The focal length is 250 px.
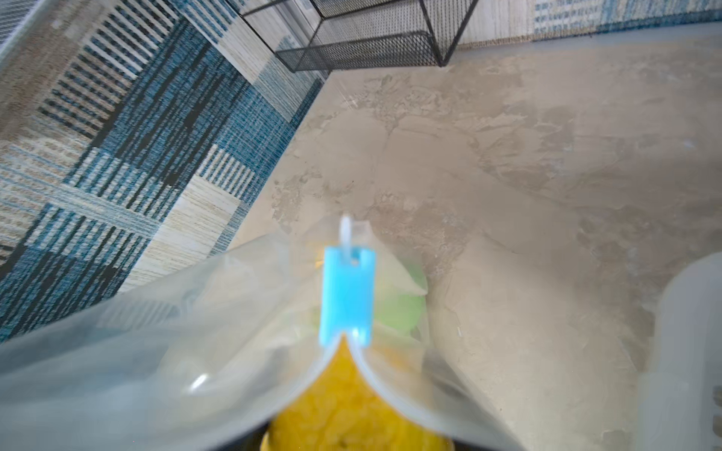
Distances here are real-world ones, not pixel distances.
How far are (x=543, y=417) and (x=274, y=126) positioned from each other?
0.630 metres

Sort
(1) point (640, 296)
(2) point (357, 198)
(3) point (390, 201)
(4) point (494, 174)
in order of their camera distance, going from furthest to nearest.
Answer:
(2) point (357, 198)
(3) point (390, 201)
(4) point (494, 174)
(1) point (640, 296)

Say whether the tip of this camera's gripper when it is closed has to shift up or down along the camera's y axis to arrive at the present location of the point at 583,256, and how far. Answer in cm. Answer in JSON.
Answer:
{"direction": "up", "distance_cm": 2.3}

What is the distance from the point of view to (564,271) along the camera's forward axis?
0.217 metres

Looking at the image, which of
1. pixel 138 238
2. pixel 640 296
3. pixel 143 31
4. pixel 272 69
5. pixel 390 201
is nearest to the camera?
pixel 640 296

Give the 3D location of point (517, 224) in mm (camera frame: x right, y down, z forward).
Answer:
(159, 2, 252)

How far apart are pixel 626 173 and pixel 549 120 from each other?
0.087 meters

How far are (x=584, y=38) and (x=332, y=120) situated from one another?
374 mm

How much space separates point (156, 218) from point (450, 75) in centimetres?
57.2

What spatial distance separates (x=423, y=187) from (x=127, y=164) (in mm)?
498

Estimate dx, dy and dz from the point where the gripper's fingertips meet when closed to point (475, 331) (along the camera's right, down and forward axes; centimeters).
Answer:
(11.1, 4.4, 14.1)

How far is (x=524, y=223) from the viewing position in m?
0.248

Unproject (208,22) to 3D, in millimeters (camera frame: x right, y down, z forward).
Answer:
(-268, -340, 461)

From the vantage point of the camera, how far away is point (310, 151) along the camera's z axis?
19.55 inches

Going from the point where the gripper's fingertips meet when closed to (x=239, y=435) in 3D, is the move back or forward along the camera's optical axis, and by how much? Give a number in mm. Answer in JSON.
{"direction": "back", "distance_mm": 35}

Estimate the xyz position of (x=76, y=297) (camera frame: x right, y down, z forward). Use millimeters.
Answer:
(-491, 124, 444)

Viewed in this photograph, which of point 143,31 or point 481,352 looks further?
point 143,31

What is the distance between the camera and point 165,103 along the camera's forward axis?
45.1cm

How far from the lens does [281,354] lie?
3.58 inches

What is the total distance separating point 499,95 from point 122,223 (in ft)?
2.087

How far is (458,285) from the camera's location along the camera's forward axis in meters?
0.259

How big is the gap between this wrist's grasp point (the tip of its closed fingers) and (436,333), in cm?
18.5

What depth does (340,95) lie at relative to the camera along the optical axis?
20.48 inches

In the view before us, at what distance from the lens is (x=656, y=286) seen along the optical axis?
7.32 inches

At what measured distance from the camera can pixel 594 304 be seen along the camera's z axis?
0.655 ft

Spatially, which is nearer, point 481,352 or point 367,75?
point 481,352

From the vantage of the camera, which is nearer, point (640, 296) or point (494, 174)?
point (640, 296)
